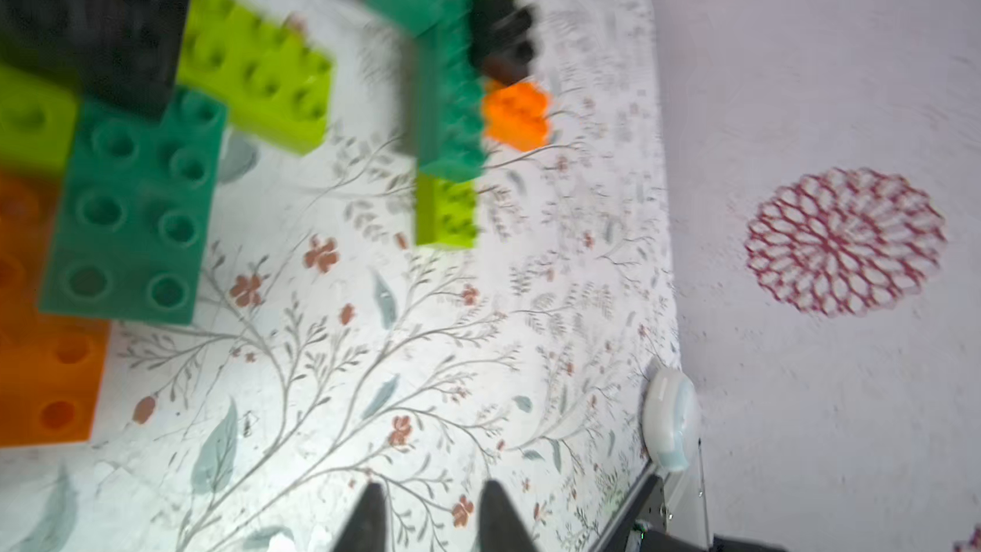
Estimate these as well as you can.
The end effector points straight at the lime green lego brick at (444, 201) after shifting 0 cm to the right and 3 cm up.
The TCP must translate sideways to align with the orange lego brick at (14, 377), by 10 cm to the left.
The lime green lego brick at (444, 201) has a depth from the camera of 21 cm.
To point straight at the orange lego brick at (14, 377), the robot's hand shifts in its camera picture up.
